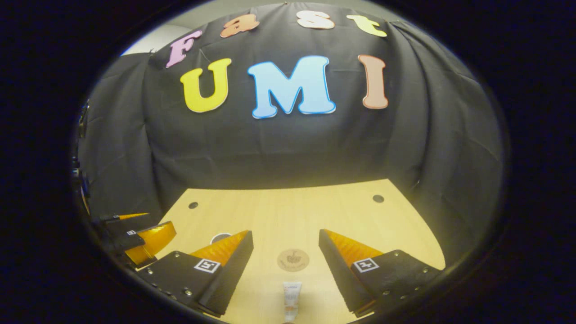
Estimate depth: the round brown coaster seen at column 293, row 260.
about 0.32 m
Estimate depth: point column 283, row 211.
about 0.52 m
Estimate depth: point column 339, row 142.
about 0.60 m
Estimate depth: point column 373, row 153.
about 0.62 m
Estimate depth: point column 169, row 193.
about 0.73 m
